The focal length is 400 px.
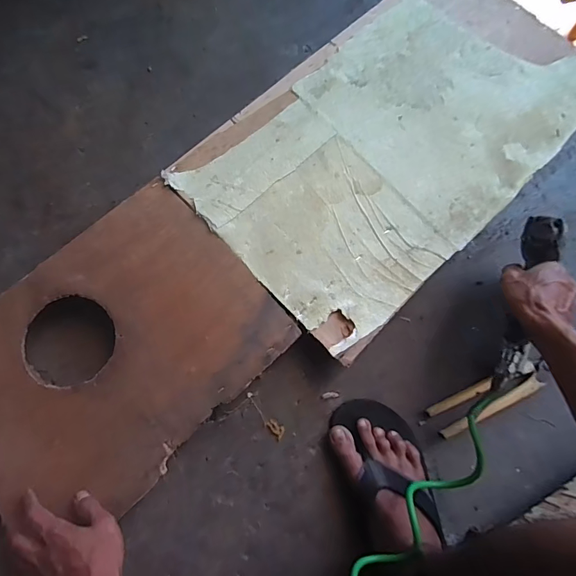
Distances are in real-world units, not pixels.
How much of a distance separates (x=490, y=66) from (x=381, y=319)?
494 mm

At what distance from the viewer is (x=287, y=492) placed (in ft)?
1.905

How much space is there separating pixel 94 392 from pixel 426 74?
72.9cm

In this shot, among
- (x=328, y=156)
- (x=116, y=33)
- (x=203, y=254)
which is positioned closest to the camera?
(x=203, y=254)

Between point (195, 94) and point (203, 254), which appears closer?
point (203, 254)

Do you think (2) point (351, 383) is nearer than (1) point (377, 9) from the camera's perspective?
Yes

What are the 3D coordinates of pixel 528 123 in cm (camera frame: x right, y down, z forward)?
(39.7, -27.9, 69.1)

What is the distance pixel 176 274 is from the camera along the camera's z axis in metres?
0.557

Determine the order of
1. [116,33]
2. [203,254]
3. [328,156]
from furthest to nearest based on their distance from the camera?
[116,33] > [328,156] > [203,254]

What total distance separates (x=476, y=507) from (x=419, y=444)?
113 millimetres

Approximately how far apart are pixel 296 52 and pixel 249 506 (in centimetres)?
77.6

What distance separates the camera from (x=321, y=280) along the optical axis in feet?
1.931

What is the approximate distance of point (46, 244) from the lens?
0.588 metres

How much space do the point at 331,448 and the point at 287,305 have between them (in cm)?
20.7

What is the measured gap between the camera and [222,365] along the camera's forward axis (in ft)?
1.795

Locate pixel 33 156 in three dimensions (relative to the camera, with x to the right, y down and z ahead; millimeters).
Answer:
(-442, -229, 628)

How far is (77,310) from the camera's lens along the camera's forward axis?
56.4 centimetres

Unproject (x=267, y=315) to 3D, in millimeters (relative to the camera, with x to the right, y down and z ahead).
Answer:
(-33, 38, 568)

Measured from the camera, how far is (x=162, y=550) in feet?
1.777

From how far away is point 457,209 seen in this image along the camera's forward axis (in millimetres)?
641

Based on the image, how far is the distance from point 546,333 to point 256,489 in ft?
1.372

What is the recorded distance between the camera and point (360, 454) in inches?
22.58

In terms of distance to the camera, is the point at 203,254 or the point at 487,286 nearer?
the point at 203,254
